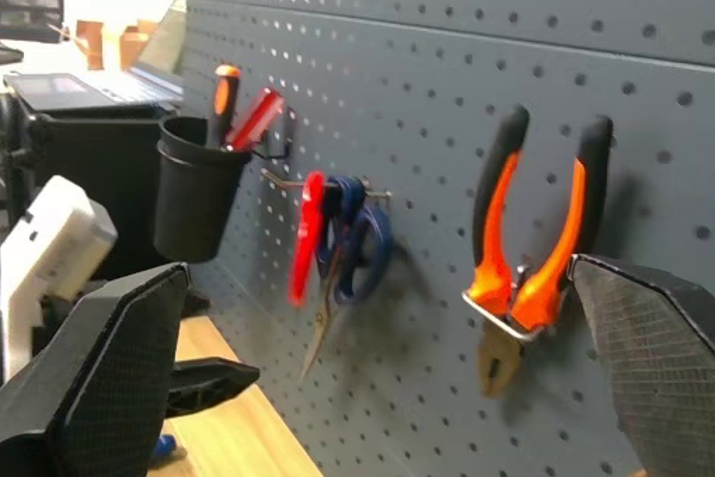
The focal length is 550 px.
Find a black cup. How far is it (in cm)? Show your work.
Location: (199, 176)
Edges: (158, 185), (233, 196)
Span in pixels = √((233 - 158)² + (196 - 185)²) = 76 px
Real span ≈ 6.6 cm
Depth = focal length × real span / span in pixels = 550 × 6.6 / 76 = 47.8 cm
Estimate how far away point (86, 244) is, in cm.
23.5
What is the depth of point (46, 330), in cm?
24.4
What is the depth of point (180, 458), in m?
0.489
